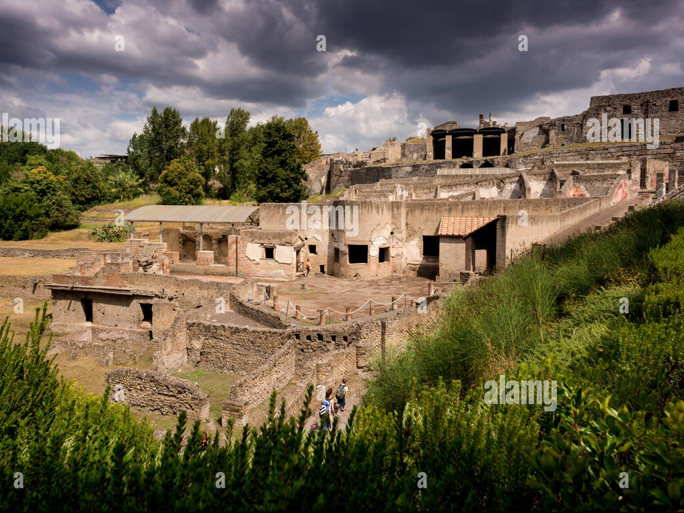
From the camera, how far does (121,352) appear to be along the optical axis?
17185 mm

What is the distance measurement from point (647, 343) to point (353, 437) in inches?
124

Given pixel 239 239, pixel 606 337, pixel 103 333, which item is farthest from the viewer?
pixel 239 239

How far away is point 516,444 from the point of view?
330 cm

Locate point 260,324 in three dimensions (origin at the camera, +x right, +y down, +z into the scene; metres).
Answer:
(-3.02, 2.50, 16.83)

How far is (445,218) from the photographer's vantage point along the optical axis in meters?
24.4

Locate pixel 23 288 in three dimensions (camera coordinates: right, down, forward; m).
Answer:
(-21.39, 2.16, 29.85)

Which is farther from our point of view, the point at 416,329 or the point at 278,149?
the point at 278,149

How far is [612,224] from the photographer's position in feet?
51.2

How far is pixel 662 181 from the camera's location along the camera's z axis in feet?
91.0

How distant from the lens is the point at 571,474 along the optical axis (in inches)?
106

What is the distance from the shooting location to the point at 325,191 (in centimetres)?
5529

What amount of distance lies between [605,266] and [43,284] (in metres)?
32.0

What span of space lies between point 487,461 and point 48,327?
77.7 feet

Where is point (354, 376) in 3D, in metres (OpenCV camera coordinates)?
(0.38, 3.77, 14.46)

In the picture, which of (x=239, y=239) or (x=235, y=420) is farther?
(x=239, y=239)

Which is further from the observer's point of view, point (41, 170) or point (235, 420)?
point (41, 170)

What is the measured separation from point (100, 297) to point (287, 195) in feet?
78.8

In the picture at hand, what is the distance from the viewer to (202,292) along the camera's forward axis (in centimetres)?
2005

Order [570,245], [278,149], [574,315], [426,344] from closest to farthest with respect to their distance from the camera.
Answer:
1. [574,315]
2. [426,344]
3. [570,245]
4. [278,149]

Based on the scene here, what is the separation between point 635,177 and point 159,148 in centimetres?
5835

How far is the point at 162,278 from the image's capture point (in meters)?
21.2

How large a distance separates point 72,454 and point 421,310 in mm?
13676
